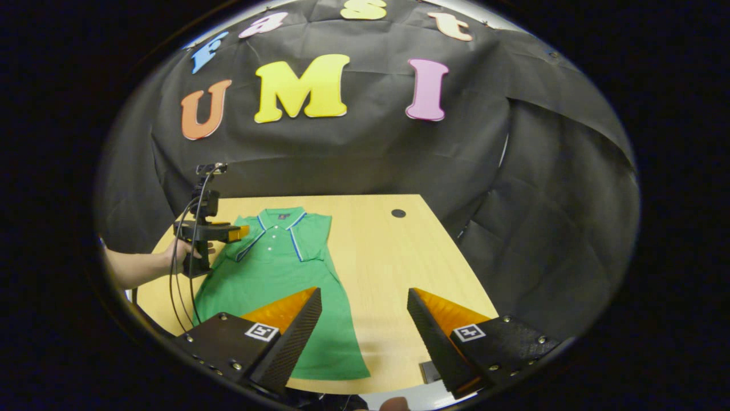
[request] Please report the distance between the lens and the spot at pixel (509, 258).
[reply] About 24.4 in.
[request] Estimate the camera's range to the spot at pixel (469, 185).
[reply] About 29.4 in.
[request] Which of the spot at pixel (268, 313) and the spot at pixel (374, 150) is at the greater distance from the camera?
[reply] The spot at pixel (374, 150).
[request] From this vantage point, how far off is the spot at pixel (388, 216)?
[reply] About 25.3 in.
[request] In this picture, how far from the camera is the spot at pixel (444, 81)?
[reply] About 18.0 in.
